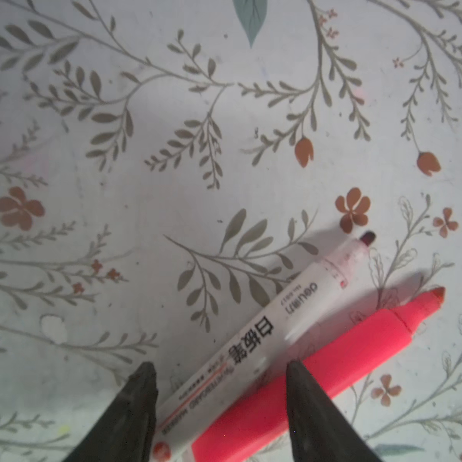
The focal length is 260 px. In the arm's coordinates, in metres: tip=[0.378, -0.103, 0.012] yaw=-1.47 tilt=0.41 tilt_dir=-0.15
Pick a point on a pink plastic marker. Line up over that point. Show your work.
Pink plastic marker: pixel (249, 426)
Where the gripper would land: (221, 377)
Gap right in the image ≈ 0.011 m
Gap up in the image ≈ -0.019 m
Image right, in the arm's axes = (cos(yaw), sin(yaw)) = (cos(-1.47), sin(-1.47)) = (0.101, -0.995)
Image up, in the arm's axes = (-sin(yaw), cos(yaw)) = (0.995, 0.101)
Move = gap right × image right + gap up × image up = 0.011 × (0.101, -0.995) + (-0.019) × (0.995, 0.101) = (-0.018, -0.013) m
Target = tip + move = (0.378, -0.103) + (-0.018, -0.013) = (0.360, -0.116) m
Length of the move = √((-0.018)² + (-0.013)²) = 0.022 m
Already lined up (within 0.02 m)? 0.022 ≥ 0.02, so no
